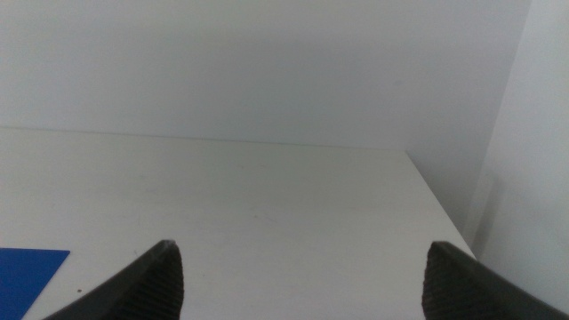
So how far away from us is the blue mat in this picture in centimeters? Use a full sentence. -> The estimated depth of the blue mat from the camera is 35.6 cm.
